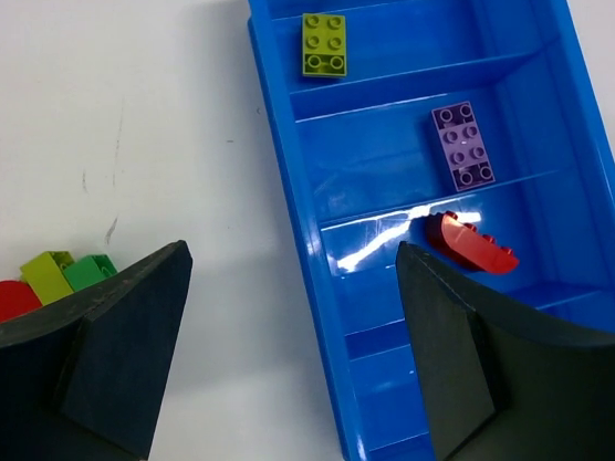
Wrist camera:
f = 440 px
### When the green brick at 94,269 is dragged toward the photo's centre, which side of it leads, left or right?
right

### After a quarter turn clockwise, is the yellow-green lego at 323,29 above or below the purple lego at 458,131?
above

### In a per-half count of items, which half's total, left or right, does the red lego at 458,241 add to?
right

